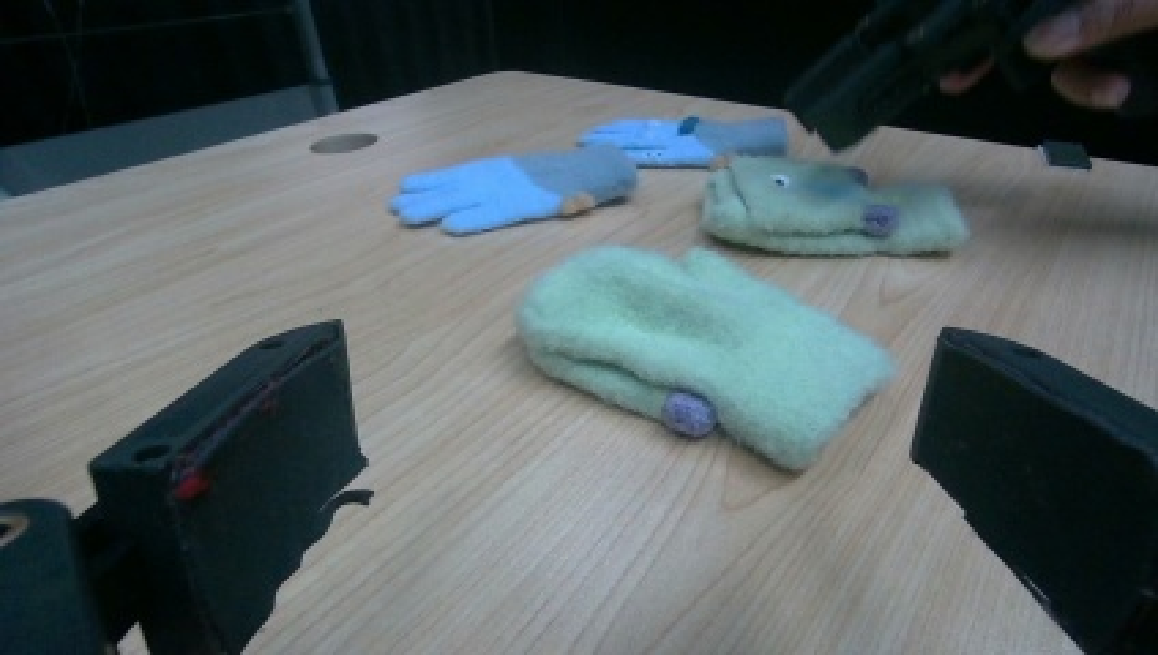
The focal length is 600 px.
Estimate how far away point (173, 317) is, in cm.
25.0
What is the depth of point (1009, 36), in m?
0.209
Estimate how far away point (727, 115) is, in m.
0.468
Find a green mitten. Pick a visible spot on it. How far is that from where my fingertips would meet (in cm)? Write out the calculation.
Where the fingertips would meet: at (629, 367), depth ≈ 11.4 cm
Green mitten: at (678, 337), depth ≈ 19.0 cm
Forward = object depth - fingertip depth = 19.0 - 11.4 = 7.6 cm
Right of the fingertips ≈ 2.2 cm
Down from the fingertips ≈ -0.5 cm
Total distance = sqrt(forward^2 + right^2 + down^2) = sqrt(7.6^2 + 2.2^2 + (-0.5)^2) = 7.9 cm
